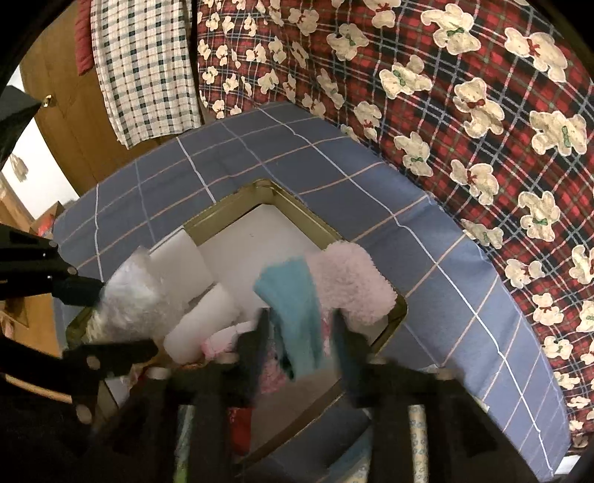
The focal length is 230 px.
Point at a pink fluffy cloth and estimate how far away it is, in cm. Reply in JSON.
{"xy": [347, 279], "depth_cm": 17.4}
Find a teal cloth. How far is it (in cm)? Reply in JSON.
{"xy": [285, 285], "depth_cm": 12.2}
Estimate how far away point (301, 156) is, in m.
0.334
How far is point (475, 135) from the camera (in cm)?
18.3
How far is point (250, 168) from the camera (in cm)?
31.2
